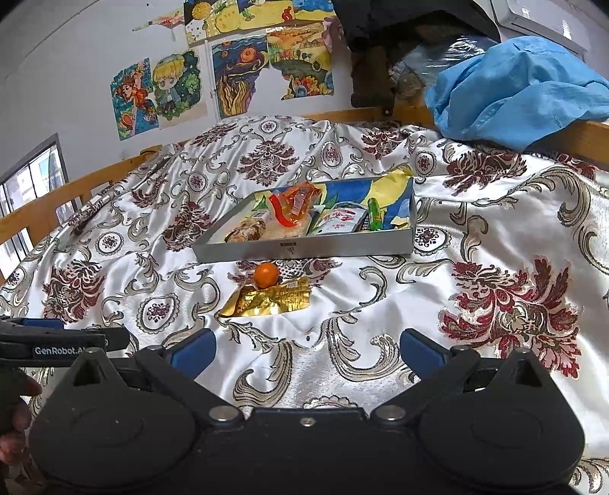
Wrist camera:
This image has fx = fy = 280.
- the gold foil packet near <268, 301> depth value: 32.6 centimetres
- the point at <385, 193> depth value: 53.1 centimetres
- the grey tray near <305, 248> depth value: 38.2 centimetres
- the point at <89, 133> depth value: 107.3 centimetres
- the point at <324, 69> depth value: 104.0 centimetres
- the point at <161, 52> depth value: 93.2 centimetres
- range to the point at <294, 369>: 21.3 centimetres
